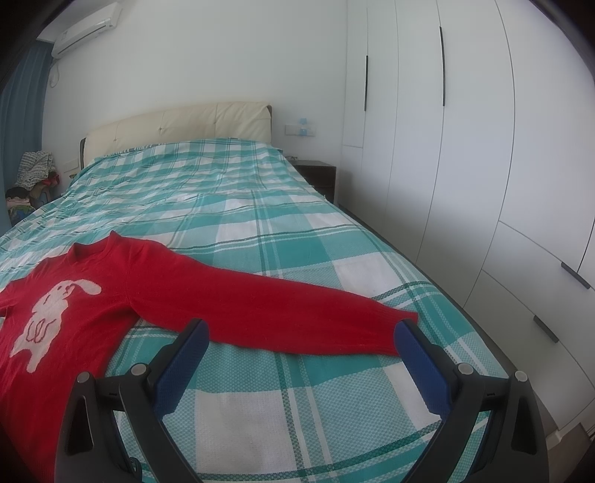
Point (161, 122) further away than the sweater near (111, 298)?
Yes.
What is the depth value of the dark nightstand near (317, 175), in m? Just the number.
1.606
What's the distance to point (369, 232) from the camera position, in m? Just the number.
0.401
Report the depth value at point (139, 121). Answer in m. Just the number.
1.207
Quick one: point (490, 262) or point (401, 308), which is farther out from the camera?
point (490, 262)
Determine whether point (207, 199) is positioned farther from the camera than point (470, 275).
No.
